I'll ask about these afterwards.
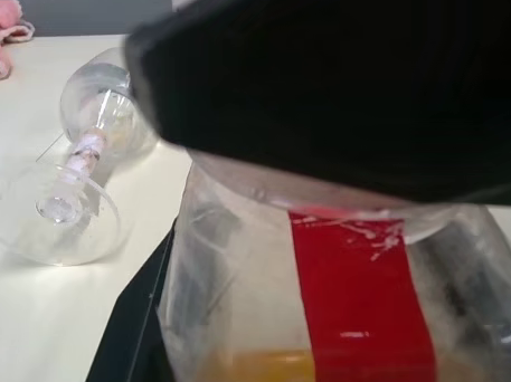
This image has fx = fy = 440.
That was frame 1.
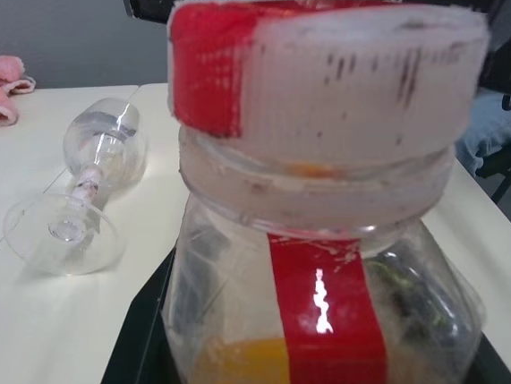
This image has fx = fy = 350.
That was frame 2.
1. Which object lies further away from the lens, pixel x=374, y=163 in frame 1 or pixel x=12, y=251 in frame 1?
pixel x=12, y=251 in frame 1
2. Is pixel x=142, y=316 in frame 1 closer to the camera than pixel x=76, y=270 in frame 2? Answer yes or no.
yes
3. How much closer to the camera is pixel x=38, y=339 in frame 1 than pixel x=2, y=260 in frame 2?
0.044 m
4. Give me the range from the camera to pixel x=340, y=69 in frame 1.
0.059 m
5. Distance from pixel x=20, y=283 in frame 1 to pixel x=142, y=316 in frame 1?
0.228 m
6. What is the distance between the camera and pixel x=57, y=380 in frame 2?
0.194 m
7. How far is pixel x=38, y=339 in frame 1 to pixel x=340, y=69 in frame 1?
0.226 m
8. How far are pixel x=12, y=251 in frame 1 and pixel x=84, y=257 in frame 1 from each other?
0.051 m
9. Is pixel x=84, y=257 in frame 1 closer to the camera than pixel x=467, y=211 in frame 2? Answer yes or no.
yes
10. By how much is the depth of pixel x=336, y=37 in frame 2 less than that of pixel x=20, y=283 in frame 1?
0.190 m
